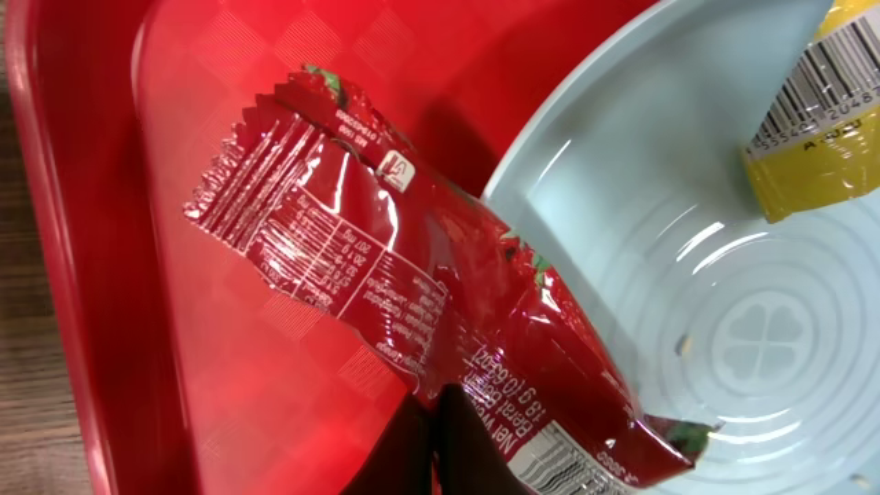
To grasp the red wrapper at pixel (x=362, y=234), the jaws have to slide left.
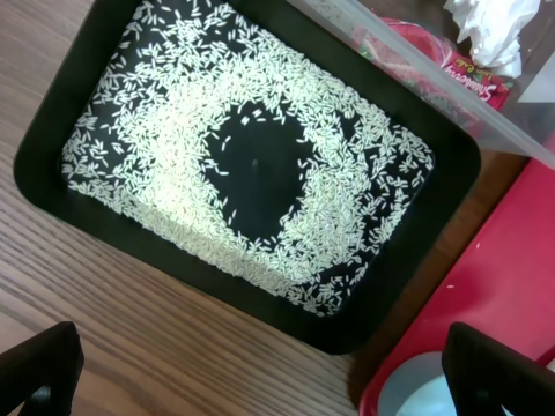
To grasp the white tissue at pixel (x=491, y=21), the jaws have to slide right.
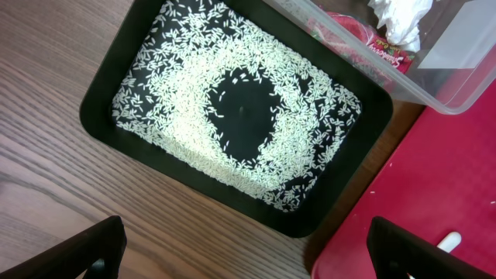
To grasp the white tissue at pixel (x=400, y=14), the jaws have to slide right.
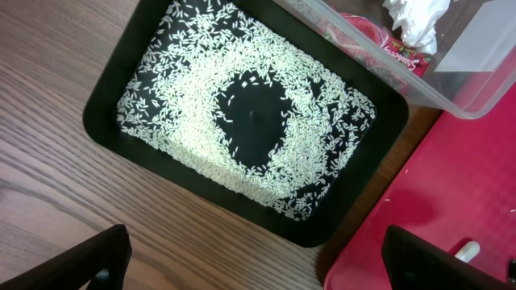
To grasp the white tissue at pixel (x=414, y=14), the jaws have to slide right.
